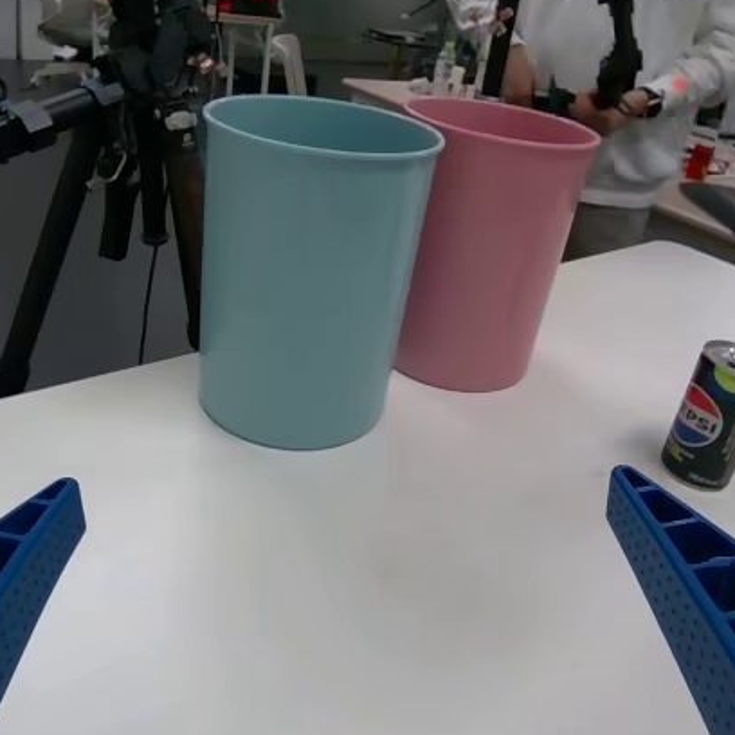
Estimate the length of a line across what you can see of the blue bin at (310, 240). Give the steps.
Real size ≈ 13.0 cm
Edges: (204, 271), (409, 274)
Size in the image = √((409 - 204)² + (274 - 271)²) = 205 px
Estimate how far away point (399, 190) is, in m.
0.404
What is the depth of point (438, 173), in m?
0.504
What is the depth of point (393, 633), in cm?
36.0
